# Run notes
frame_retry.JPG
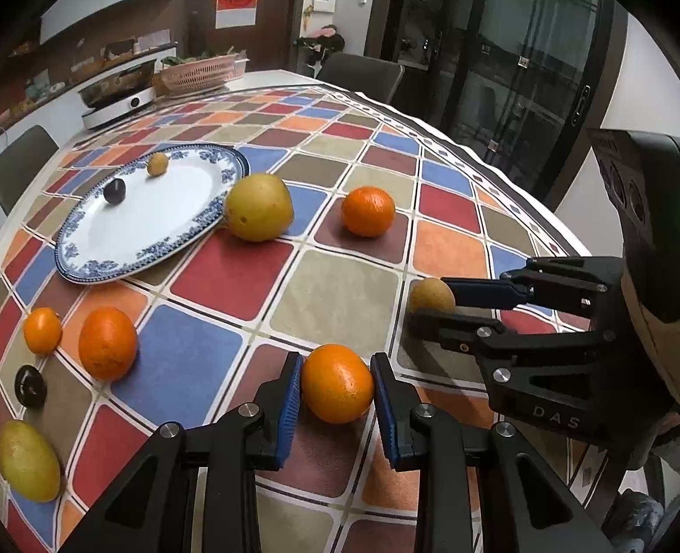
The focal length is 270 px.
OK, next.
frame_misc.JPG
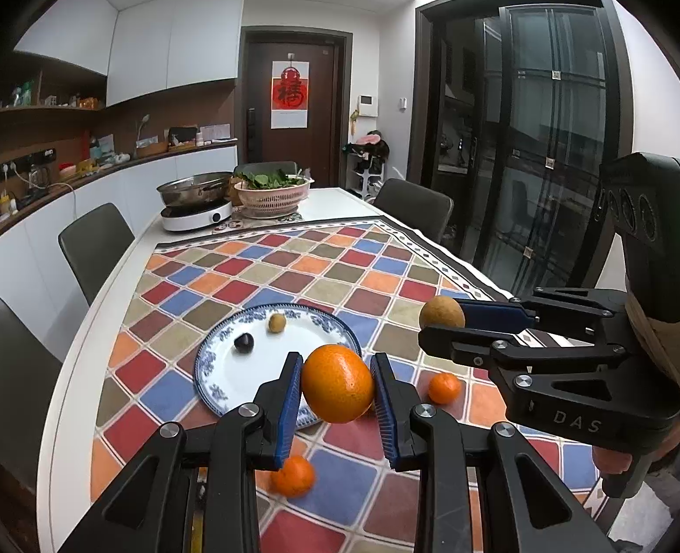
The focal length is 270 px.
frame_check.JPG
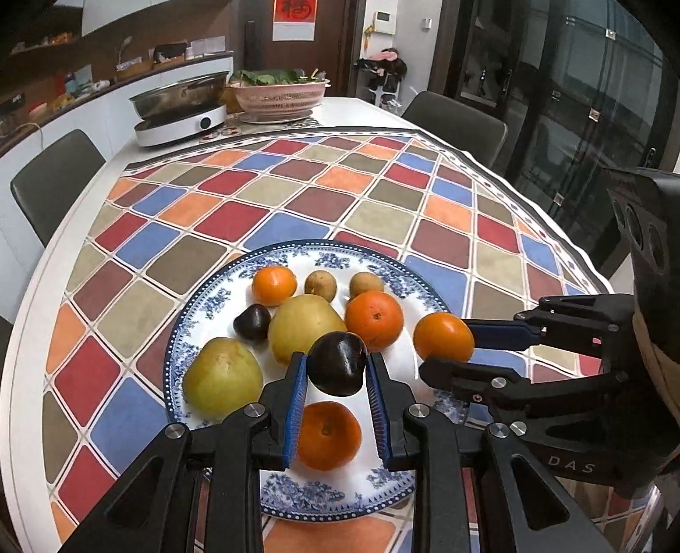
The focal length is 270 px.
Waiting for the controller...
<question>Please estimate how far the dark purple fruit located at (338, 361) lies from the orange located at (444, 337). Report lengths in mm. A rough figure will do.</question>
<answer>roughly 62 millimeters</answer>
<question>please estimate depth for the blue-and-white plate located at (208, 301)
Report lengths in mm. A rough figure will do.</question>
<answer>roughly 193 millimeters</answer>
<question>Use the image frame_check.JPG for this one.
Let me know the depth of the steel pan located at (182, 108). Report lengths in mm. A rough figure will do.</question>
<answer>roughly 441 millimeters</answer>
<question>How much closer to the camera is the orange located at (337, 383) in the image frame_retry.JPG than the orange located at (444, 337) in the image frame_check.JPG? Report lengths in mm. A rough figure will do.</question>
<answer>37 millimeters</answer>
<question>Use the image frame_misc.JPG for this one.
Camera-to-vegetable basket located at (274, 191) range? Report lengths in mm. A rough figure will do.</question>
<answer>roughly 741 millimeters</answer>
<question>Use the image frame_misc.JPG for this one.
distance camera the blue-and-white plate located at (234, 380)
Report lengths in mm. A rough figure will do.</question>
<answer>roughly 296 millimeters</answer>
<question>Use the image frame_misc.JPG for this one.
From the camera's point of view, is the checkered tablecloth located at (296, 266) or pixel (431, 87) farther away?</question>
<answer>pixel (431, 87)</answer>
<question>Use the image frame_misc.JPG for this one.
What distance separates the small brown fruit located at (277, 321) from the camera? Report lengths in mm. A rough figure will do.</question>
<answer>roughly 370 millimeters</answer>
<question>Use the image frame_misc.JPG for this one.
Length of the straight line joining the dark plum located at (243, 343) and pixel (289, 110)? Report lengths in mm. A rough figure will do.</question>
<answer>roughly 2356 millimeters</answer>
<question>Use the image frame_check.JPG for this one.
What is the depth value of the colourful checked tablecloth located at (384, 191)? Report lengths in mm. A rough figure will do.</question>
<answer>roughly 354 millimeters</answer>
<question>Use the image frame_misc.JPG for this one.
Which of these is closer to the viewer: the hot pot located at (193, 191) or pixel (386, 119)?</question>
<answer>the hot pot located at (193, 191)</answer>
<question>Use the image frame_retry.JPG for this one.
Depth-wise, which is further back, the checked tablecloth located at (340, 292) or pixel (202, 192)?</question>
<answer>pixel (202, 192)</answer>
